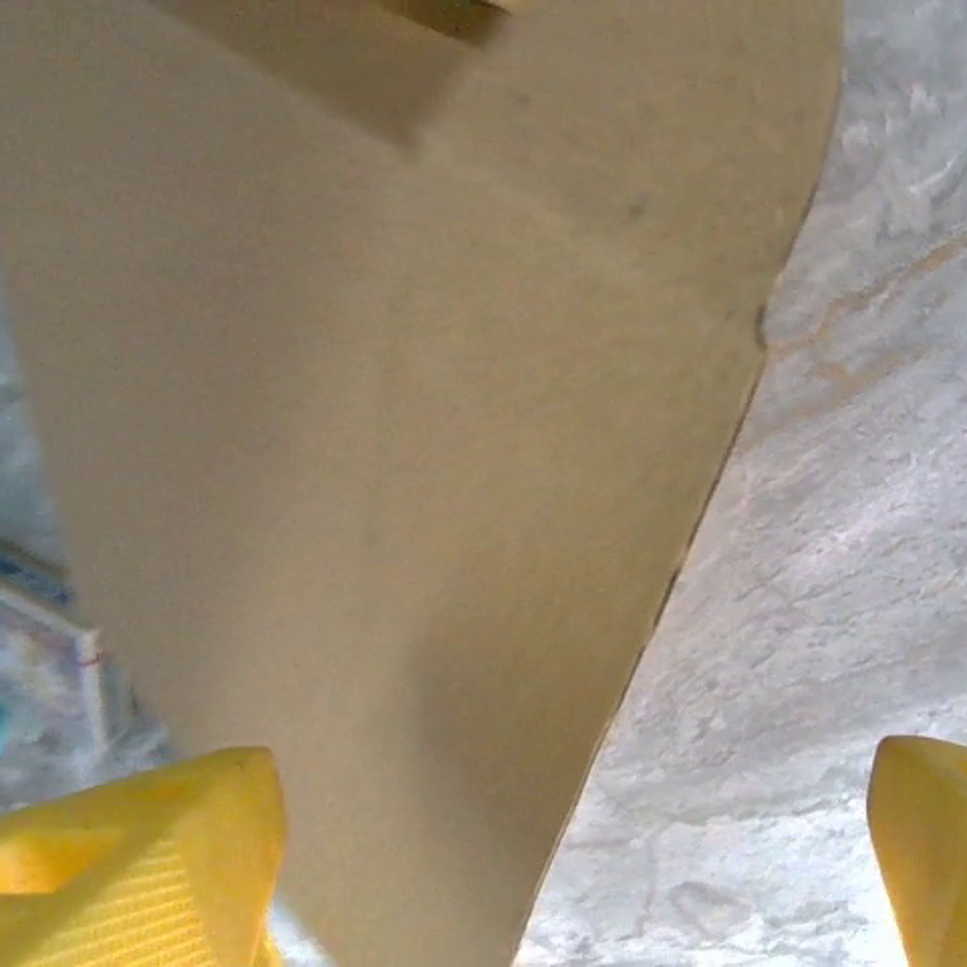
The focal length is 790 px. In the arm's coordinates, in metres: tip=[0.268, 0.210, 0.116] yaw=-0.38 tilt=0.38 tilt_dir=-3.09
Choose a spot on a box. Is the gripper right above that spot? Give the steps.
Box: at (45, 659)
Going straight down, the gripper lands at: (734, 382)
Offset right in the image ≈ -0.254 m
Offset up in the image ≈ -0.146 m
Image right, in the arm's axes = (cos(yaw), sin(yaw)) = (cos(-0.38), sin(-0.38)) = (0.929, -0.371)
Image up, in the arm's axes = (-sin(yaw), cos(yaw)) = (0.371, 0.929)
Move = offset right × image right + offset up × image up = -0.254 × (0.929, -0.371) + (-0.146) × (0.371, 0.929) = (-0.290, -0.041) m
Target = tip + move = (0.268, 0.210) + (-0.290, -0.041) = (-0.022, 0.169) m
Length of the move = √((-0.290)² + (-0.041)²) = 0.293 m
Lined up (within 0.02 m)? 0.293 ≥ 0.02, so no
